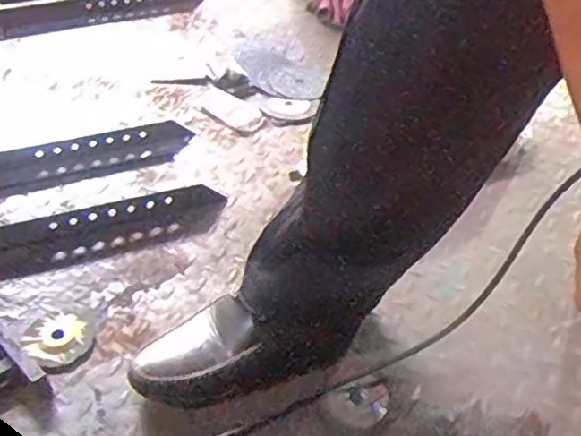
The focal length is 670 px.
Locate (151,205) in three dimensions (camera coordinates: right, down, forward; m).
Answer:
(-0.193, -0.017, 0.921)

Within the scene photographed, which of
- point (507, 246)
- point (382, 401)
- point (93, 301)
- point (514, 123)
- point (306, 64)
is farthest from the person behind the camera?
point (306, 64)

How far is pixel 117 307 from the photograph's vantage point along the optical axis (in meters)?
0.818

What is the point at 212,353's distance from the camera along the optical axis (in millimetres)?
721

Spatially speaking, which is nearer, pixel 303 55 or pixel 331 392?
pixel 331 392

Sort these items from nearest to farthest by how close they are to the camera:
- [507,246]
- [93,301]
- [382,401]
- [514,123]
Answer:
[514,123] < [382,401] < [93,301] < [507,246]

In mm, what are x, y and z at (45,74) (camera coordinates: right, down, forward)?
(-449, -262, 1208)

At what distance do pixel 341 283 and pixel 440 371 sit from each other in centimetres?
18.7

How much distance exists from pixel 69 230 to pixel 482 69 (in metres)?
0.585

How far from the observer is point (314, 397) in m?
0.726

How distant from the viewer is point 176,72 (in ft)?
4.013

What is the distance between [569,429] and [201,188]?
1.837 feet

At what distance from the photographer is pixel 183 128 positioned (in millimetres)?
1087

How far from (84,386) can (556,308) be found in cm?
58.3

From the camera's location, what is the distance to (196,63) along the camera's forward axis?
123.9cm

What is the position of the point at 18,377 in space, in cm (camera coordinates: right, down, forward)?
(-30.0, 17.5, 72.1)

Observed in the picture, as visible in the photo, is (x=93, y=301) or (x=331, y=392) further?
(x=93, y=301)

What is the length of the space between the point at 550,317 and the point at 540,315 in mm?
12

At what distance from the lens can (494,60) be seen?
1.753 ft

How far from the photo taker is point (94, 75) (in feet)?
3.987

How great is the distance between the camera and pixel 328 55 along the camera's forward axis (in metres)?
1.295

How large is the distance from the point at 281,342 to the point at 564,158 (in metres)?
0.600

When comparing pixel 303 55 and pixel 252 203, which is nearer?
pixel 252 203
